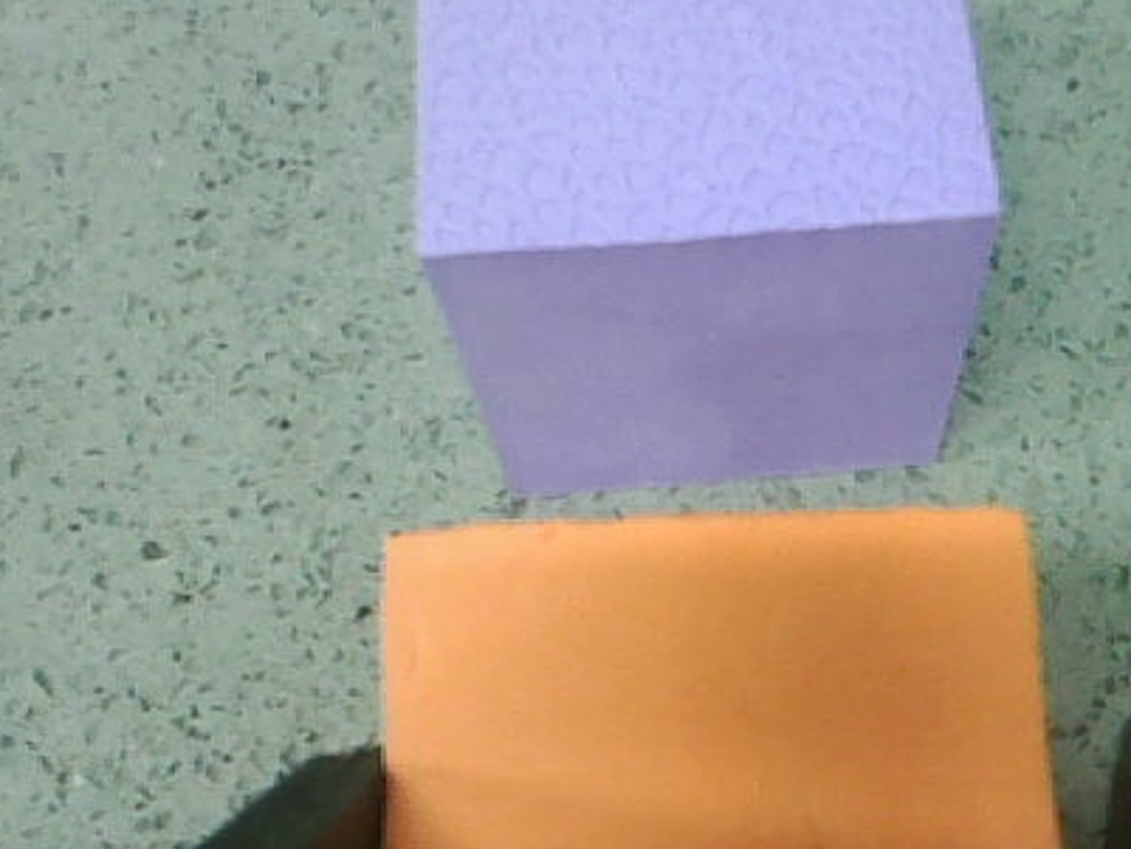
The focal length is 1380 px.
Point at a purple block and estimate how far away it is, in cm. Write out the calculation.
Pixel: (706, 210)
Endpoints: (421, 197), (997, 197)
Apparent span = 997 - 421 = 576 px
Physical span ≈ 5.9 cm
Depth = focal length * physical span / apparent span = 1380 * 5.9 / 576 = 14.1 cm
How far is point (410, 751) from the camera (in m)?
0.107
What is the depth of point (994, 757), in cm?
10.8
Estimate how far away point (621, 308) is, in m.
0.151
